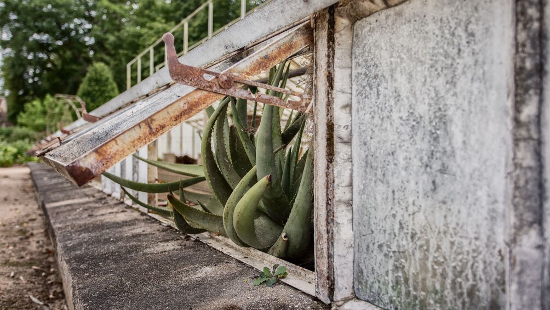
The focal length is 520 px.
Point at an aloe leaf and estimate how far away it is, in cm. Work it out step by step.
Pixel: (270, 168)
Opposite edges: (264, 106), (278, 222)
Size in pixels = sqrt((278 - 264)^2 + (222 - 106)^2) = 117 px
True size: about 27.6 cm
Distance from the camera = focal length * true size / size in pixels = 520 * 27.6 / 117 = 122.7 cm
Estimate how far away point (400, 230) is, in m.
0.924
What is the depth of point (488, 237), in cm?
81.6
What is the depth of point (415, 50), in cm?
88.8
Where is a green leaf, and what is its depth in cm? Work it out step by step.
Pixel: (211, 161)
Opposite edges: (219, 103), (223, 204)
Size in pixels = sqrt((223 - 219)^2 + (204 - 103)^2) = 101 px
True size: about 27.0 cm
Distance from the camera = focal length * true size / size in pixels = 520 * 27.0 / 101 = 139.0 cm
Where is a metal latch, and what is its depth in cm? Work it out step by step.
Pixel: (227, 83)
Opposite edges: (167, 62), (308, 109)
Size in pixels = sqrt((308 - 167)^2 + (109 - 62)^2) = 149 px
True size: about 27.4 cm
Distance from the camera = focal length * true size / size in pixels = 520 * 27.4 / 149 = 95.6 cm
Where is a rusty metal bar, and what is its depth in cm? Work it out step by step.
Pixel: (161, 114)
Opposite edges: (55, 169), (310, 30)
Size in pixels = sqrt((310 - 55)^2 + (169 - 30)^2) = 290 px
True size: about 55.2 cm
Distance from the camera = focal length * true size / size in pixels = 520 * 55.2 / 290 = 99.0 cm
